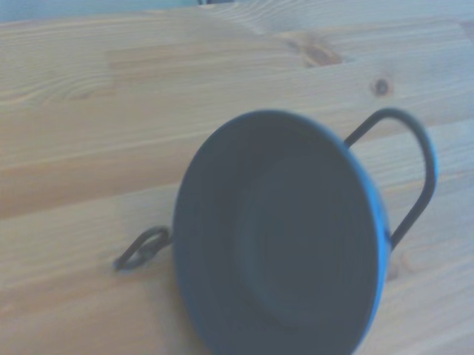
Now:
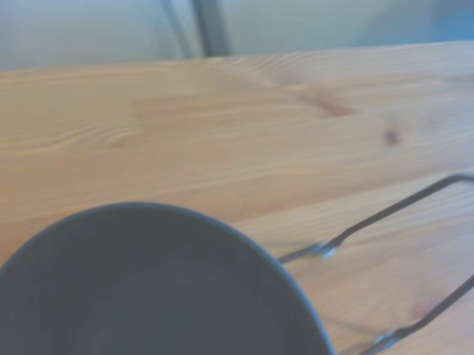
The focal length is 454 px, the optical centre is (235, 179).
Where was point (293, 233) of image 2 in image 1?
hidden
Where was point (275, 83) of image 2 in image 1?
[265, 29]
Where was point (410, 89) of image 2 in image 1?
[413, 39]
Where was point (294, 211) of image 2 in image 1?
hidden
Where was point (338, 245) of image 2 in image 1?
hidden
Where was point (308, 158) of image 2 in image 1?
hidden
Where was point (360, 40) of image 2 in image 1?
out of view
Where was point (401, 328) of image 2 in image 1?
hidden
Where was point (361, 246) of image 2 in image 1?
hidden
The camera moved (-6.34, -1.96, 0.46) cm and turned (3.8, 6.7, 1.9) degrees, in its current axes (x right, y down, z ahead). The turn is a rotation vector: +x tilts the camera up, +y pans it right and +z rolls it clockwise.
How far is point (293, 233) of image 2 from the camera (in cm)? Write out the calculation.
Same point in image 1: hidden, so can't triangulate
Estimated depth ≈ 33.5 cm
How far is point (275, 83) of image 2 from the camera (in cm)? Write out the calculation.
Same point in image 1: (265, 29)
Lens distortion: small
Without the rotation = (265, 29) rotated by (-3.8, -6.7, -1.9) degrees = (207, 62)
Shift in x = 207 − 275 = -68 px
Pixels from centre = 207 − 235 = -28 px
Depth = (focal length × move right − pixels from centre × move ahead) / shift = (454 × (-6.34) − (-28) × 0.46) / (-68) = (-2878.36 − (-12.88)) / (-68) = -2865.48 / (-68) = 42.1 cm
